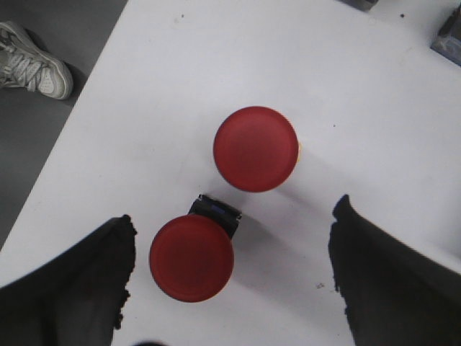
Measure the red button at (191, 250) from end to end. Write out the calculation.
Actual span ≈ 3.8 cm
Opposite edges: (191, 215), (191, 301)
Apparent span = 301 − 215 = 86 px
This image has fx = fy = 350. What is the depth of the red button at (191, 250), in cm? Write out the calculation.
Distance = focal length × actual span ÷ apparent span = 350 × 3.8 ÷ 86 = 15.5 cm
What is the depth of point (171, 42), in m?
0.235
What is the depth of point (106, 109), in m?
0.237
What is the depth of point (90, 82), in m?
0.238
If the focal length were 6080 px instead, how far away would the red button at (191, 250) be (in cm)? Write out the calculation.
Distance = focal length × actual span ÷ apparent span = 6080 × 3.8 ÷ 86 = 268.7 cm
